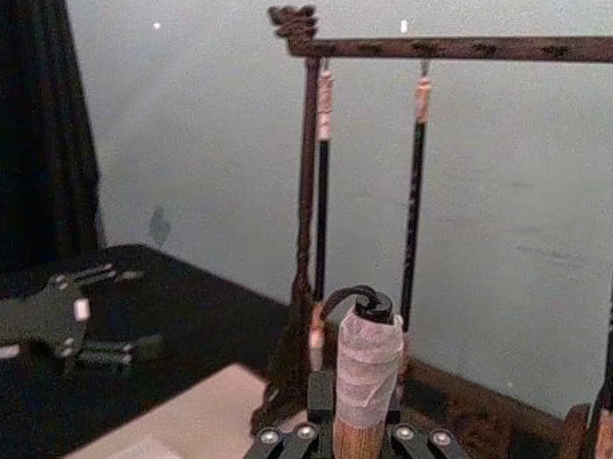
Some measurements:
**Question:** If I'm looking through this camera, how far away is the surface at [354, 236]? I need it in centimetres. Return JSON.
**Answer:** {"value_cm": 62.8}

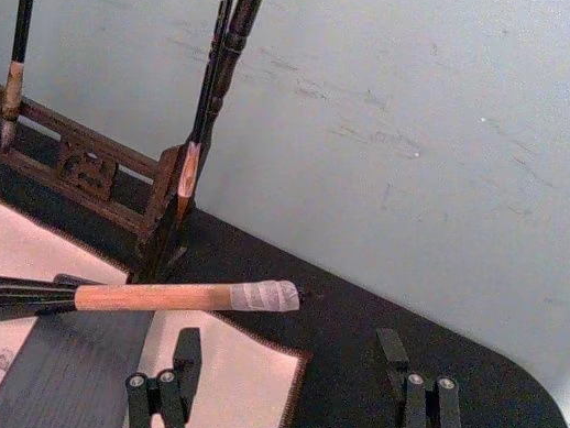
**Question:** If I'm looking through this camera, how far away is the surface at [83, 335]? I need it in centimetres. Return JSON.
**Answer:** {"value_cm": 22.8}

